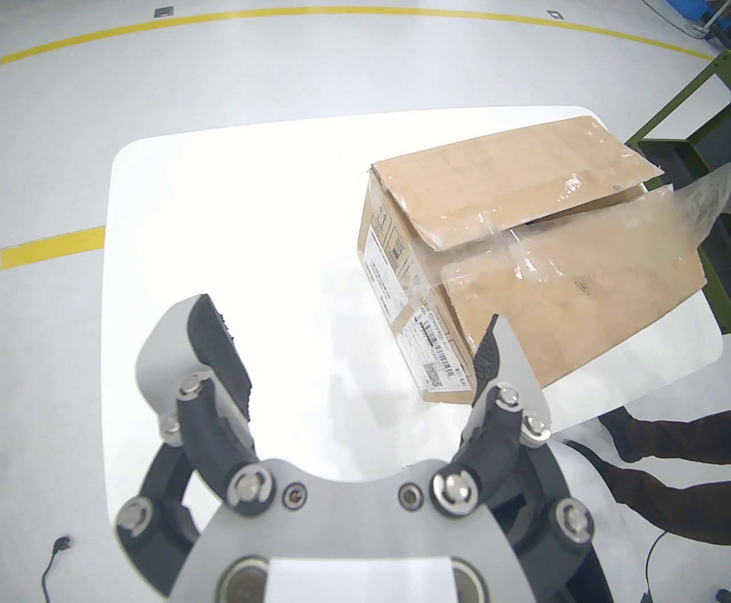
relative depth pixel (315, 405) wrt pixel (527, 426) - 25.3 cm
pixel (460, 102) range from camera - 149.9 cm
pixel (400, 346) camera depth - 35.6 cm
lens-to-pixel (62, 217) distance - 101.2 cm
